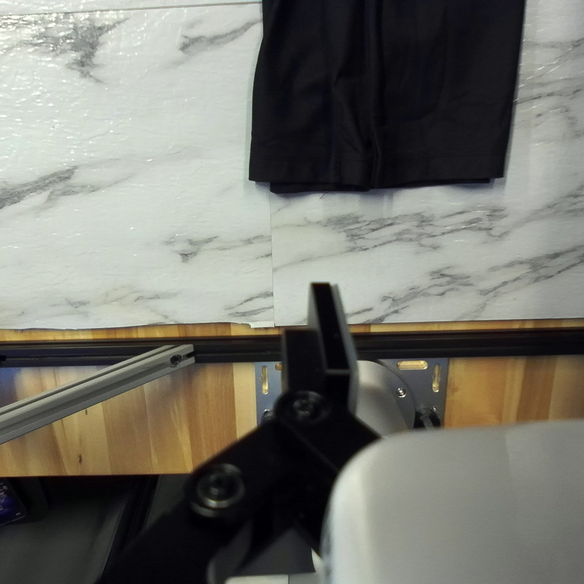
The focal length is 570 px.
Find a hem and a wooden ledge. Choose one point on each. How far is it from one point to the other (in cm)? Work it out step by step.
Hem: pixel (380, 179), depth ≈ 47.5 cm
Wooden ledge: pixel (110, 416), depth ≈ 58.7 cm
Gap in the image plane ≈ 33.7 cm
Depth gap = 58.7 - 47.5 = 11.2 cm
Distance = √(gap in the image plane² + depth gap²) = √(33.7² + 11.2²) = 35.5 cm
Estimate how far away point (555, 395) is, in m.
0.56
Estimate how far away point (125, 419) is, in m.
0.59
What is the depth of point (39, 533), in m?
1.02
